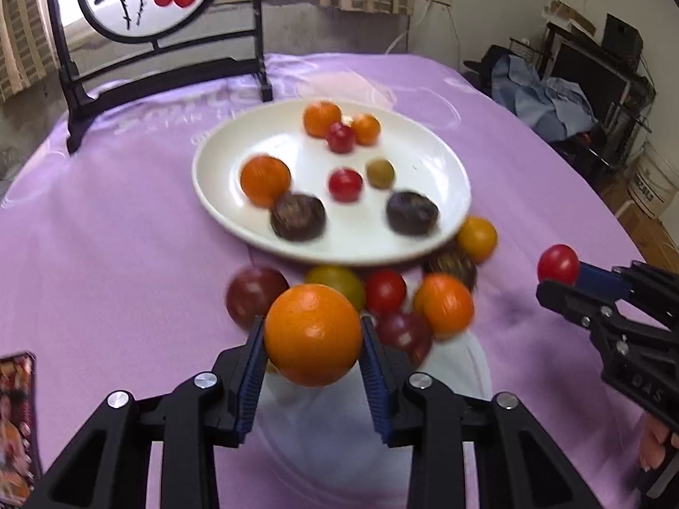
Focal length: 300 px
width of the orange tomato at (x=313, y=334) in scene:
1.4 inches
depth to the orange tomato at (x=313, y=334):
3.8 inches
